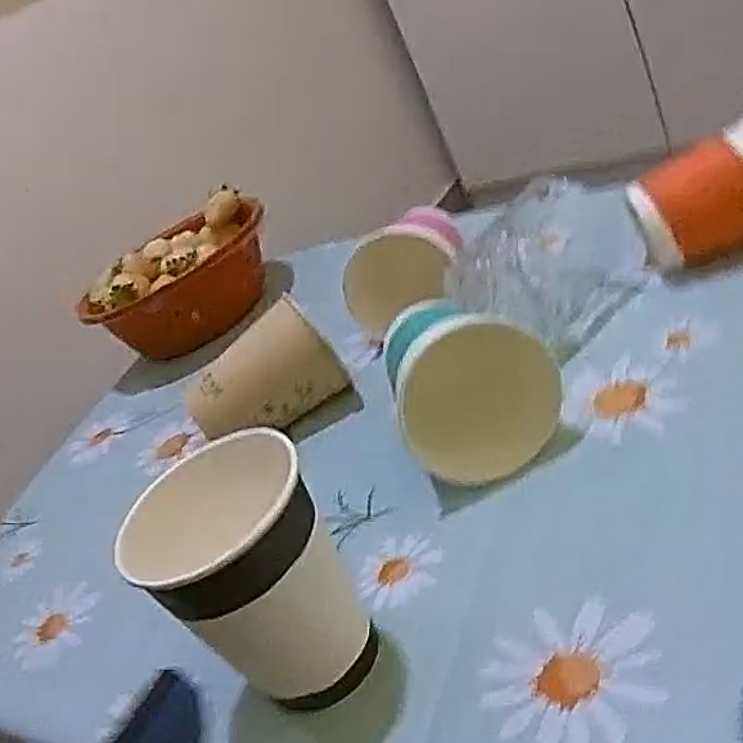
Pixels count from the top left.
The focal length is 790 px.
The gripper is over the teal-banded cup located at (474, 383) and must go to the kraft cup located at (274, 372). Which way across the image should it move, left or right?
left
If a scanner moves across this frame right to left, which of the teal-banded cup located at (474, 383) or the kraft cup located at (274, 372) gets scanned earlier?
the teal-banded cup
